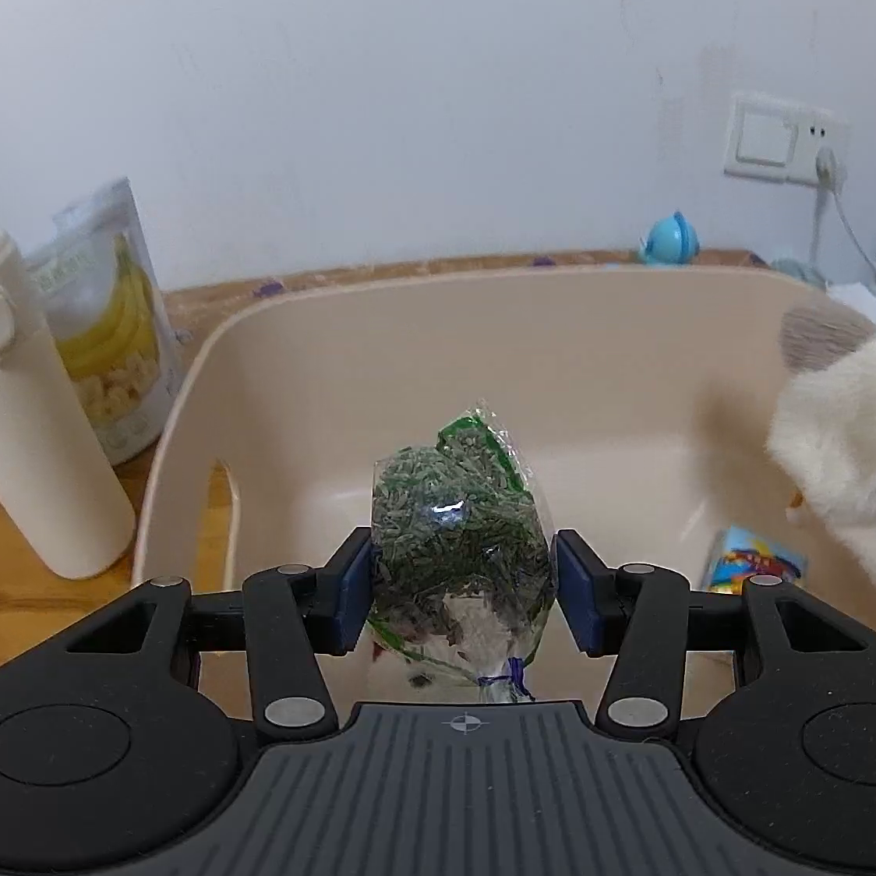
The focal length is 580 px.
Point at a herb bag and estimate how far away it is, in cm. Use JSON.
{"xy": [462, 556], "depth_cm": 12.9}
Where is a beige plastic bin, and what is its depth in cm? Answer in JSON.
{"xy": [635, 387], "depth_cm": 30.3}
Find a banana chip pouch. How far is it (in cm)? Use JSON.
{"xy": [94, 274], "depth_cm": 28.1}
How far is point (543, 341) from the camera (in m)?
0.28
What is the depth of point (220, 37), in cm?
36.7
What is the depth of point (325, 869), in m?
0.04
